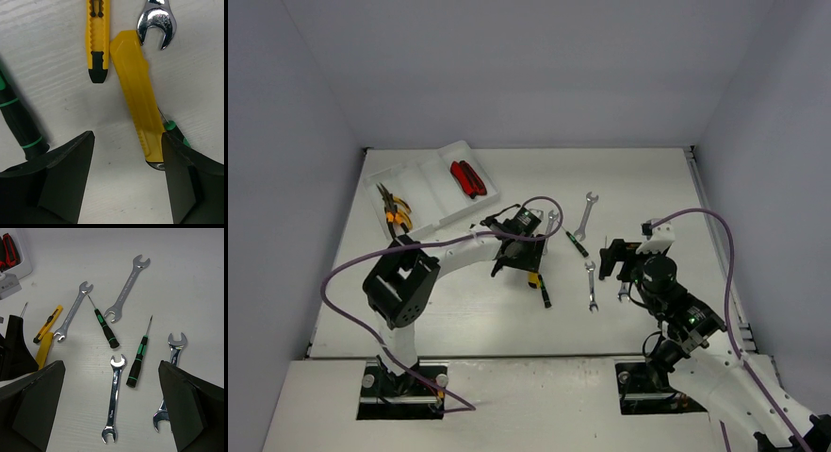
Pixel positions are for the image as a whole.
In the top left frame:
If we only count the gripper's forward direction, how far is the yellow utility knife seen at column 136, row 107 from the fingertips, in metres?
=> 0.014 m
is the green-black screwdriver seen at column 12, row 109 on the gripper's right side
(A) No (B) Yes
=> A
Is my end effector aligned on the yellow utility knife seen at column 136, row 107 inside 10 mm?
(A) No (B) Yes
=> A
